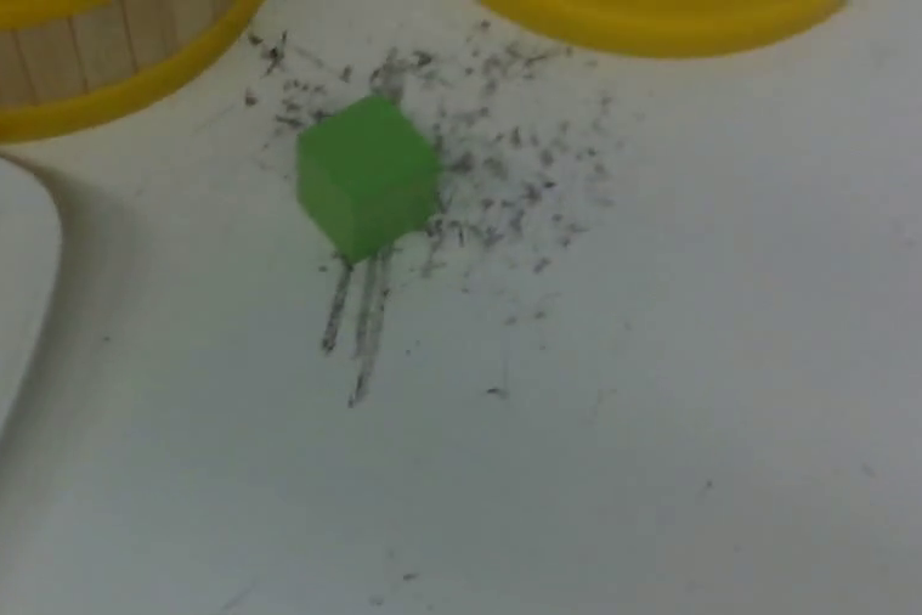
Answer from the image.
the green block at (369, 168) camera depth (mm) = 352
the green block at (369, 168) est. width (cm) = 4.8
